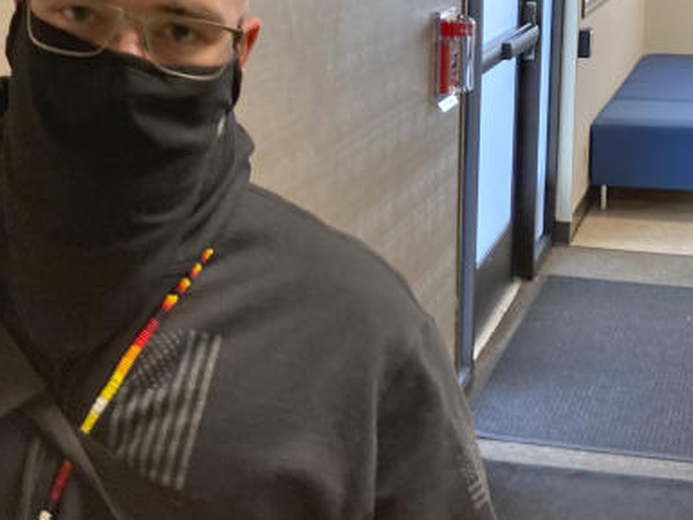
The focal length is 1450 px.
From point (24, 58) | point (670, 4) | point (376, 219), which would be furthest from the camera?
point (670, 4)

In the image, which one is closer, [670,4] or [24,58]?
[24,58]

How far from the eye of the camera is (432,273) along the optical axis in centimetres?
358

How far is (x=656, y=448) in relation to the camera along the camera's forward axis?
12.4 ft

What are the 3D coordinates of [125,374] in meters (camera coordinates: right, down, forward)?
(-0.16, 0.08, 1.08)

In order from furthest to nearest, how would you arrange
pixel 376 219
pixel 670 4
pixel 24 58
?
pixel 670 4 → pixel 376 219 → pixel 24 58

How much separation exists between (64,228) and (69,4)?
165 mm

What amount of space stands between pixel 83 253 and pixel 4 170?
9 centimetres

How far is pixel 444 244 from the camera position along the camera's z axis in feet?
12.2

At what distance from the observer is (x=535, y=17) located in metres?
5.10

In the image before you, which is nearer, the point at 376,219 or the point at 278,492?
the point at 278,492

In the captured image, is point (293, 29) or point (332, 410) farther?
point (293, 29)

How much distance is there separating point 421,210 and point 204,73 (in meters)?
2.33

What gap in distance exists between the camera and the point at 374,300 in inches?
44.8

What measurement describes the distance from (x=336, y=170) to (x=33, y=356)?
5.20 feet

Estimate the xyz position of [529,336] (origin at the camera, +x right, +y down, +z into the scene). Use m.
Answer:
(0.60, 0.25, 4.69)

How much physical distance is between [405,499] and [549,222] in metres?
4.77

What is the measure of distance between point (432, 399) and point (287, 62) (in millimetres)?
1290

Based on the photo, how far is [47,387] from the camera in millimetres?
1092

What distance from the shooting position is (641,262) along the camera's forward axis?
5.63 meters

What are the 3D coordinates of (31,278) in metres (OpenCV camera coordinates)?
(-0.23, 0.01, 1.07)

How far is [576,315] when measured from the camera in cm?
492

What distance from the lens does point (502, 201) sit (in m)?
5.08
